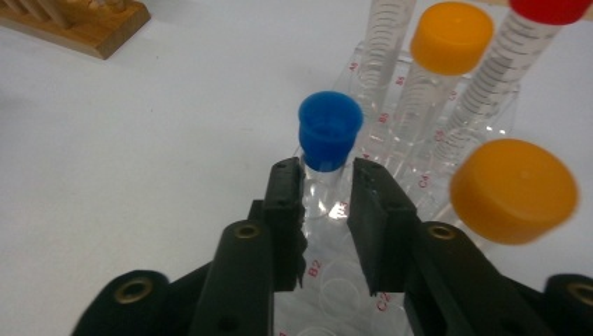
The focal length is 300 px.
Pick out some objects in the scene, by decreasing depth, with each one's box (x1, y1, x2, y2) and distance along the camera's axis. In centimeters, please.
1. wooden rack: [0, 0, 150, 59], 27.3 cm
2. orange capped tube: [386, 1, 494, 181], 8.4 cm
3. orange capped tube: [450, 139, 578, 245], 5.9 cm

